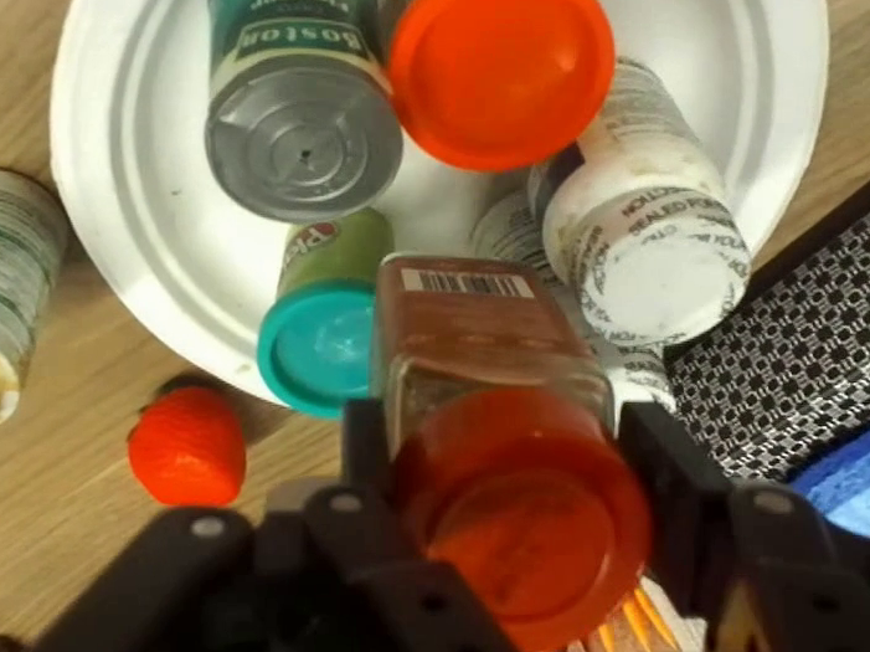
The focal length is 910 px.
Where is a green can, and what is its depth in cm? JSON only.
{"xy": [300, 129], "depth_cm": 20.1}
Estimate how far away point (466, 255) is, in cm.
30.8
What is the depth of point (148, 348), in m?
0.34
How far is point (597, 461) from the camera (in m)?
0.15
